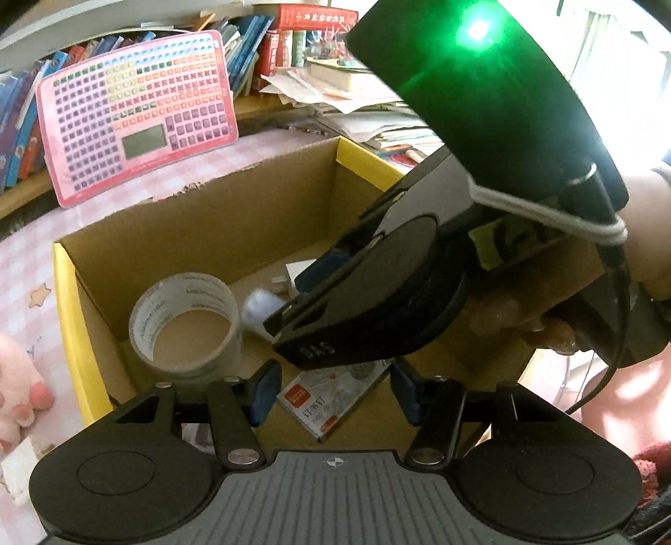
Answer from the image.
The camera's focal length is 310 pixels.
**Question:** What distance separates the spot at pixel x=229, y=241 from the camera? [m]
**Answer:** 0.241 m.

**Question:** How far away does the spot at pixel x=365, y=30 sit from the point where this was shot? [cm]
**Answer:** 5.4 cm.

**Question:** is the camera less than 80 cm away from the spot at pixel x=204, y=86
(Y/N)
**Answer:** Y.

